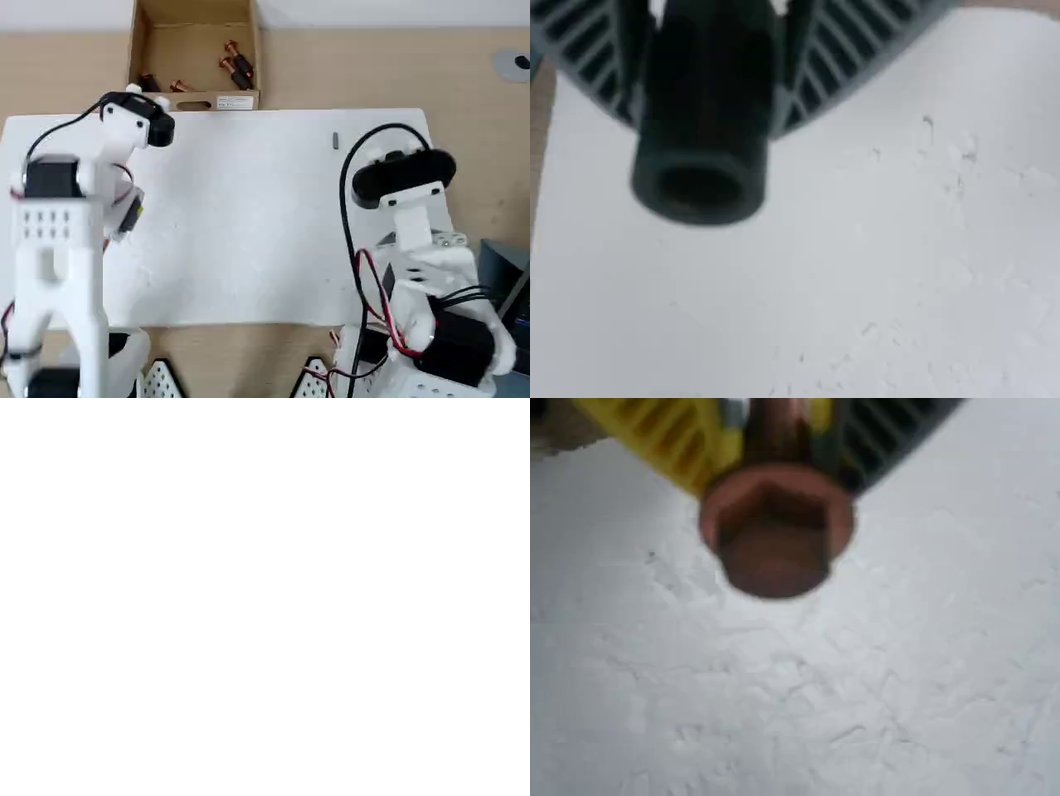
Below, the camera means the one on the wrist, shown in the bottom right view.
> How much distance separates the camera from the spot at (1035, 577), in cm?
The camera is 22.3 centimeters from the spot at (1035, 577).
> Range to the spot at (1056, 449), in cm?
About 20.5 centimeters.
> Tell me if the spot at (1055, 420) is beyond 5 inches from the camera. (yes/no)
Yes
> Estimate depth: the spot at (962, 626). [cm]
Roughly 23.3 centimeters from the viewpoint.
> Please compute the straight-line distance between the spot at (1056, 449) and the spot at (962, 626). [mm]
It comes to 110 millimeters.
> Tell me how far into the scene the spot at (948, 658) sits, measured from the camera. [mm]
239 millimeters from the camera.
